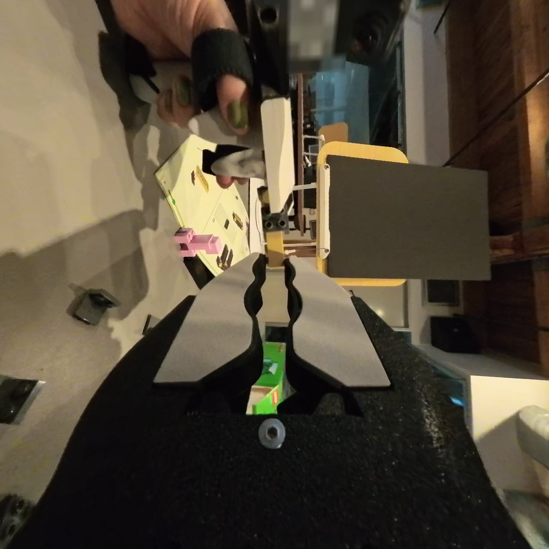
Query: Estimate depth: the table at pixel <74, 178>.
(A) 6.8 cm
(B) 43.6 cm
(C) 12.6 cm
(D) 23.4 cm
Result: (C) 12.6 cm
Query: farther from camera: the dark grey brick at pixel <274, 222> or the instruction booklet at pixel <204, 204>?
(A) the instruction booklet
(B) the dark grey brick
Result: (A) the instruction booklet
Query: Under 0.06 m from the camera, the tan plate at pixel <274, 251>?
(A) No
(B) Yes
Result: (A) No
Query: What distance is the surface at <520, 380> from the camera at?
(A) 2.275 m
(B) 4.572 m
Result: (A) 2.275 m
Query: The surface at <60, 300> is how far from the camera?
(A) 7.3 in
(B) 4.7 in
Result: (B) 4.7 in
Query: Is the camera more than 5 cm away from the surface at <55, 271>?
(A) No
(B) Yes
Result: (B) Yes
